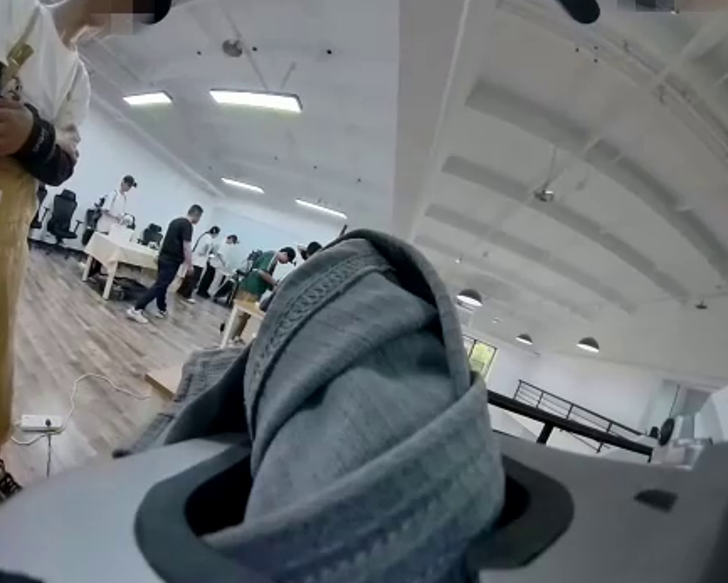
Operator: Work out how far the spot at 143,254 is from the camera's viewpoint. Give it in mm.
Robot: 2864
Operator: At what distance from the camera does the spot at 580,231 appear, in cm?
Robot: 330.4
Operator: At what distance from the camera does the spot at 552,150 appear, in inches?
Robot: 93.2
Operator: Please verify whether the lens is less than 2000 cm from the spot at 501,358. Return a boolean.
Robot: True
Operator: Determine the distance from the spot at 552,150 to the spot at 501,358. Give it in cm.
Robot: 647.5
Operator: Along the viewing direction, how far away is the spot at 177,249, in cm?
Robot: 284.0
